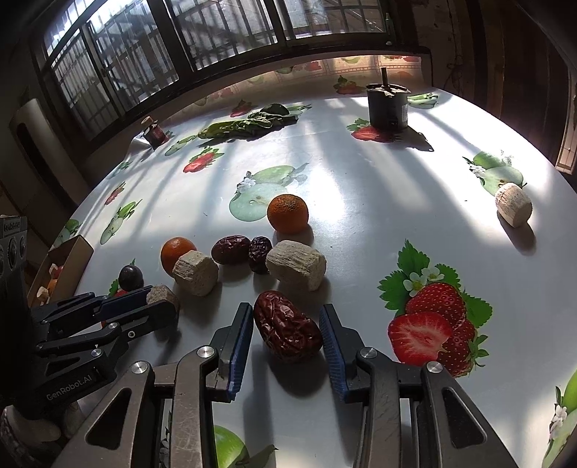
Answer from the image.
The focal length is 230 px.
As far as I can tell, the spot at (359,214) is 174 mm from the camera.
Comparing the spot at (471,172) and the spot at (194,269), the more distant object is the spot at (471,172).
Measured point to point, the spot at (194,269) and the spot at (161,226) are 136 mm apart.
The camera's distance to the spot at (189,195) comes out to 265 mm.
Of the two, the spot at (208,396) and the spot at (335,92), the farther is the spot at (335,92).
